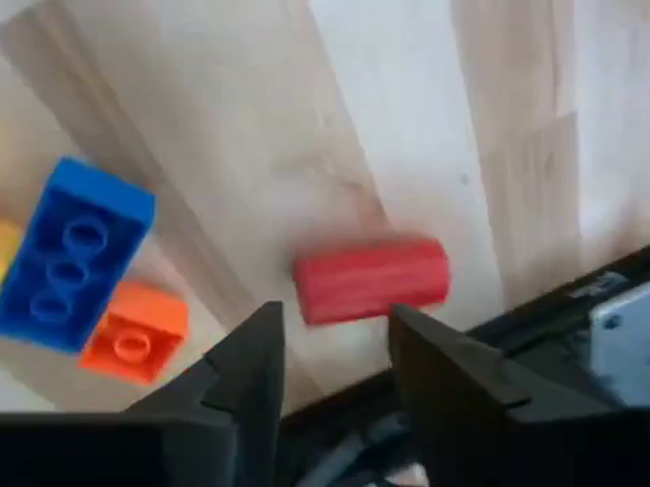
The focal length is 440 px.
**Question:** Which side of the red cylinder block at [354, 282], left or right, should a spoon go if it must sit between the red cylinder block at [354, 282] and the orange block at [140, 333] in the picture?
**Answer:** Left

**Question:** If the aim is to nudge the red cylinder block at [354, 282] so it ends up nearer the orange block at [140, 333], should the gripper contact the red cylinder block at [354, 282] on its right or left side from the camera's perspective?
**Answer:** Right

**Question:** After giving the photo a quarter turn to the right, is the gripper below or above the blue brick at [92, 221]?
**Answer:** Below

